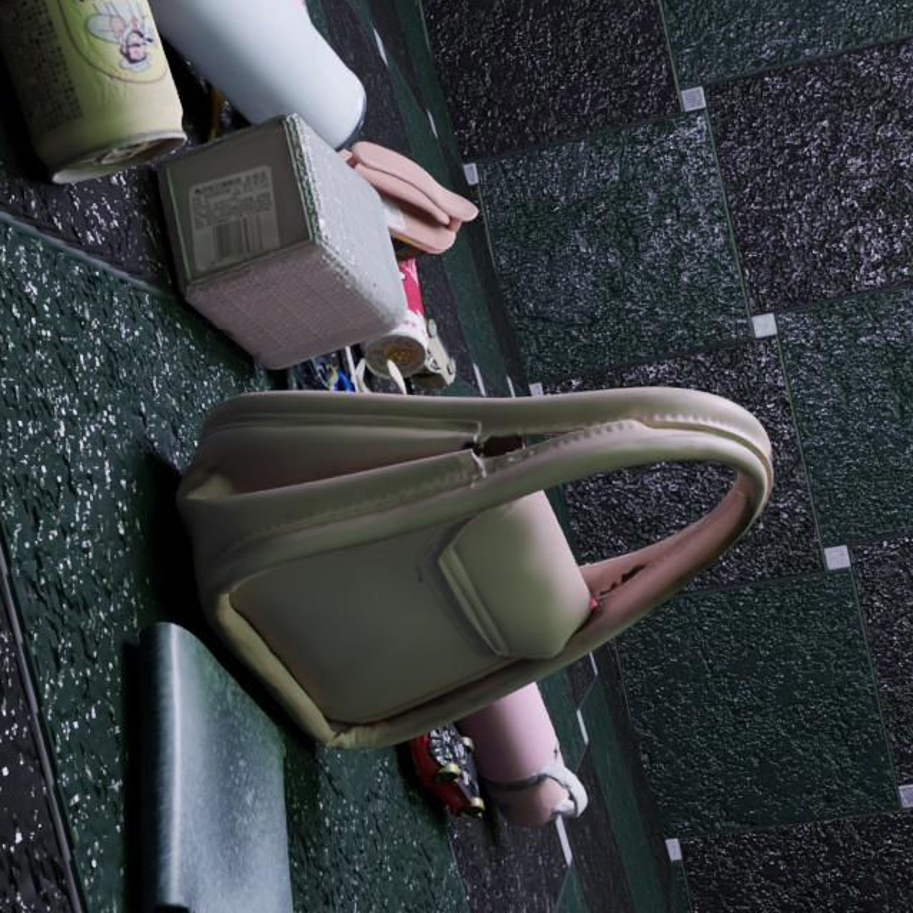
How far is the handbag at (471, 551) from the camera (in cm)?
55.4
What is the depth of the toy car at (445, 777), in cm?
81.0
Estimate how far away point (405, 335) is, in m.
1.04
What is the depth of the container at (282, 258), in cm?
66.8
